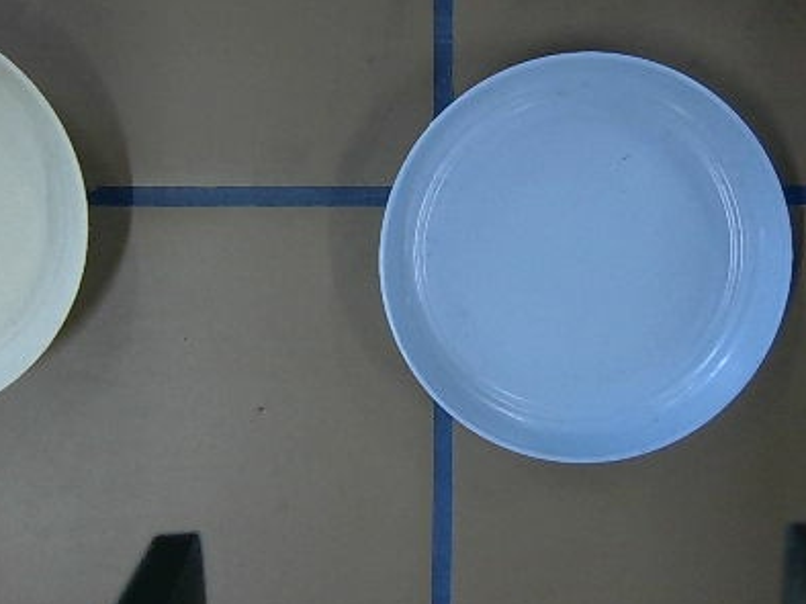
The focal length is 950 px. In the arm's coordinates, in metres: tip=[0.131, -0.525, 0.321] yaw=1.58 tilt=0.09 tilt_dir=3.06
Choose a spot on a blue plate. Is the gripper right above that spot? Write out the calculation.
Blue plate: at (586, 254)
Going straight down, the gripper lands at: (439, 306)
Error right in the picture: about 0.075 m
Error up in the picture: about 0.024 m
Picture right, in the arm's axes = (cos(yaw), sin(yaw)) = (cos(1.58), sin(1.58)) = (-0.009, 1.000)
Picture up, in the arm's axes = (-sin(yaw), cos(yaw)) = (-1.000, -0.009)
Move = error right * picture right + error up * picture up = 0.075 * (-0.009, 1.000) + 0.024 * (-1.000, -0.009) = (-0.025, 0.075) m
New position = tip + move = (0.131, -0.525) + (-0.025, 0.075) = (0.106, -0.450) m
Length of the move = sqrt((-0.025)^2 + 0.075^2) = 0.079 m
Lined up (within 0.02 m)? 0.079 >= 0.02, so no
